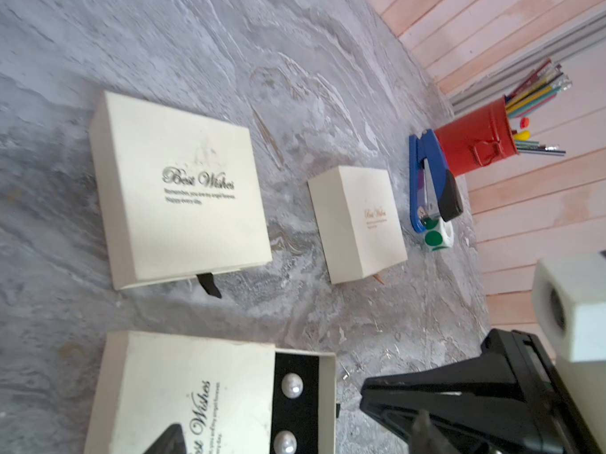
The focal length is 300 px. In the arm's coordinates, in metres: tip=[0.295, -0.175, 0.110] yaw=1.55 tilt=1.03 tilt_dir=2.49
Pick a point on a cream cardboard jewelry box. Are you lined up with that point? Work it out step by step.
Cream cardboard jewelry box: pixel (177, 178)
Spot straight below the gripper: (206, 410)
Error right in the image ≈ -0.027 m
Error up in the image ≈ 0.099 m
Image right, in the arm's axes = (cos(yaw), sin(yaw)) = (cos(1.55), sin(1.55)) = (0.021, 1.000)
Image up, in the arm's axes = (-sin(yaw), cos(yaw)) = (-1.000, 0.021)
Move = error right × image right + error up × image up = -0.027 × (0.021, 1.000) + 0.099 × (-1.000, 0.021) = (-0.100, -0.025) m
New position = tip + move = (0.295, -0.175) + (-0.100, -0.025) = (0.195, -0.200) m
Distance to move = √((-0.100)² + (-0.025)²) = 0.103 m
Lined up (within 0.02 m)? 0.103 ≥ 0.02, so no
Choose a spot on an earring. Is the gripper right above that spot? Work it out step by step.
Earring: pixel (292, 381)
Spot straight below the gripper: (206, 410)
Error right in the image ≈ 0.062 m
Error up in the image ≈ 0.008 m
Image right, in the arm's axes = (cos(yaw), sin(yaw)) = (cos(1.55), sin(1.55)) = (0.021, 1.000)
Image up, in the arm's axes = (-sin(yaw), cos(yaw)) = (-1.000, 0.021)
Move = error right × image right + error up × image up = 0.062 × (0.021, 1.000) + 0.008 × (-1.000, 0.021) = (-0.007, 0.062) m
New position = tip + move = (0.295, -0.175) + (-0.007, 0.062) = (0.288, -0.113) m
Distance to move = √((-0.007)² + 0.062²) = 0.062 m
Lined up (within 0.02 m)? 0.062 ≥ 0.02, so no
